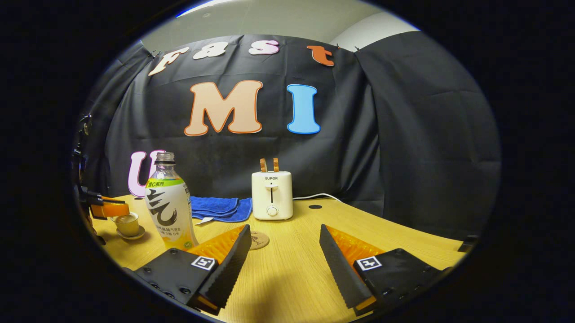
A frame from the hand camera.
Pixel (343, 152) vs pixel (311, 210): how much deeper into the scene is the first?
About 7.3 inches.
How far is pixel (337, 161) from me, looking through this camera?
About 27.5 inches.
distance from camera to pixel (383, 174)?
About 27.4 inches.
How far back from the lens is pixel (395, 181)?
About 24.2 inches.
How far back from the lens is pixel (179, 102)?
About 20.8 inches.
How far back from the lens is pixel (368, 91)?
About 28.1 inches.
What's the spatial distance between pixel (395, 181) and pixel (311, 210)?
About 19.8 inches.
